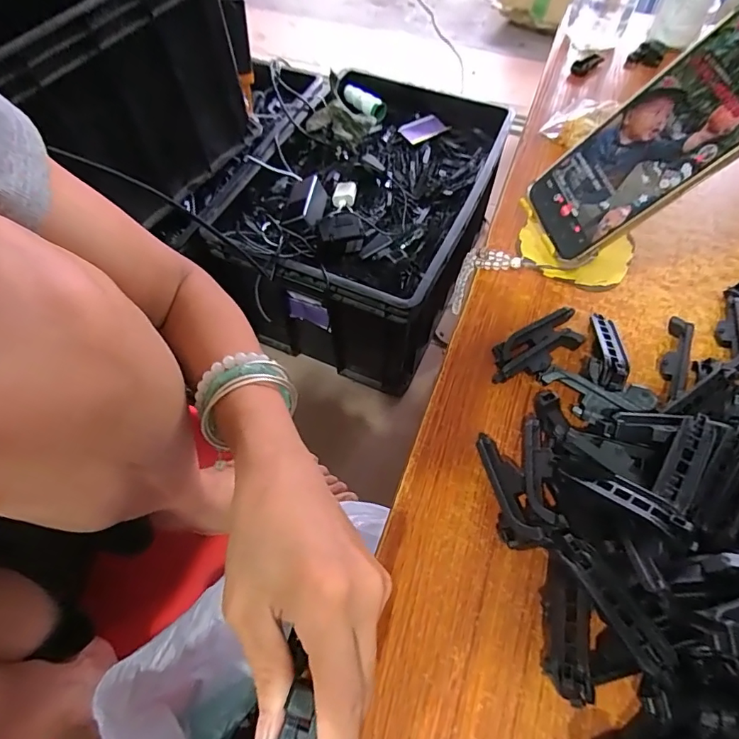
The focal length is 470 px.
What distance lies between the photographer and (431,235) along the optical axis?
0.870 m

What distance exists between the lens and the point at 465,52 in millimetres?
1712

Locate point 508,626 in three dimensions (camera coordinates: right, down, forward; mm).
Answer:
(76, 141, 259)

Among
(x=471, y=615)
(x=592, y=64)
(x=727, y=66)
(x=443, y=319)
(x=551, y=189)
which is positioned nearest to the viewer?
(x=471, y=615)

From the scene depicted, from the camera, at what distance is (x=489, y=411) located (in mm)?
328

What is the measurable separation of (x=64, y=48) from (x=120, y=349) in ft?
2.058

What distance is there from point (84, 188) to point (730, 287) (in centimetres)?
47.1

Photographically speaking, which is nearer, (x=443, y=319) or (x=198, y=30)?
(x=198, y=30)

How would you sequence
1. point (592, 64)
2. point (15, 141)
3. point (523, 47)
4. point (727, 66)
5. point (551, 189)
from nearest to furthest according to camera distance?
point (15, 141), point (727, 66), point (551, 189), point (592, 64), point (523, 47)

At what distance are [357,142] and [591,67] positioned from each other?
55.2cm

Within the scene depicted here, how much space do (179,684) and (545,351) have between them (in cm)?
39.8

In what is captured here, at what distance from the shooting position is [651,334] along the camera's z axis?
361 mm

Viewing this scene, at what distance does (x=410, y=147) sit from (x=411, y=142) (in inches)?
1.35

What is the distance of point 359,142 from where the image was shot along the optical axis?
1.000m

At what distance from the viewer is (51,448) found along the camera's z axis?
185mm

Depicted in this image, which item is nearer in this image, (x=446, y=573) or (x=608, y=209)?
(x=446, y=573)

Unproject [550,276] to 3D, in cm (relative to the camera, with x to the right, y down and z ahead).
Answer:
(14.9, -7.7, 38.7)

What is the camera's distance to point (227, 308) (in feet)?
1.087

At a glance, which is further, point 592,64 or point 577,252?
point 592,64

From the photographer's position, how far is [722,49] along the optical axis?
11.44 inches

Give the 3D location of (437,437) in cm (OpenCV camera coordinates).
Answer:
(4.5, 4.6, 31.6)

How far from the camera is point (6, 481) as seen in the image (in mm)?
192

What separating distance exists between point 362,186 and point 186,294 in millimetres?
719
